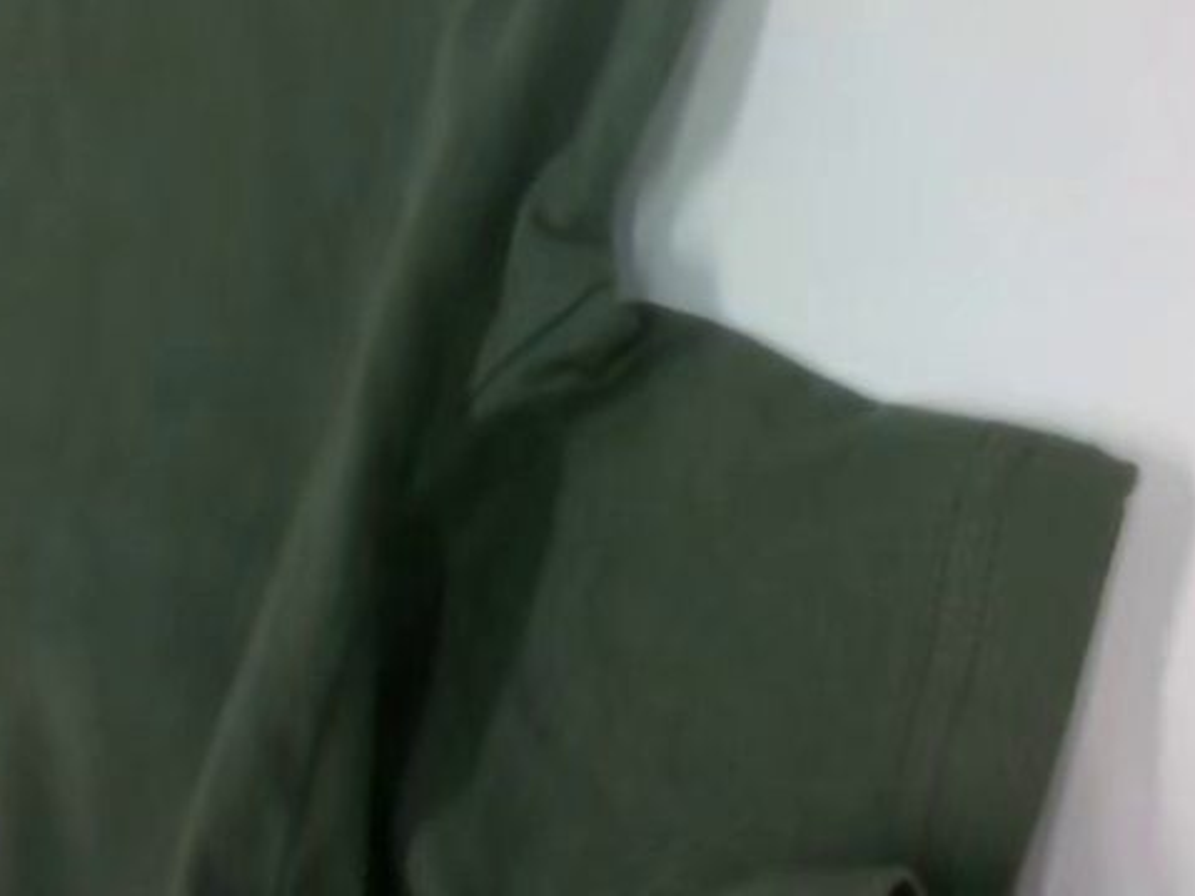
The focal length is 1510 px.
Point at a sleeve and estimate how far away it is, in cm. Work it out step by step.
Location: (767, 615)
Edge pixels: (446, 591), (1081, 653)
Size in the image = sqrt((1081 - 446)**2 + (653 - 591)**2) = 638 px
Physical size ~ 9.6 cm
Distance from the camera = focal length * physical size / size in the image = 1510 * 9.6 / 638 = 22.7 cm
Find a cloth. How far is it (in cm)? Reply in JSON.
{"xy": [190, 490], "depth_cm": 27.4}
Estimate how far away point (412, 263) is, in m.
0.267
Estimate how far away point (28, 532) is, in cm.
28.4
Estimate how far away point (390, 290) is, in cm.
26.7
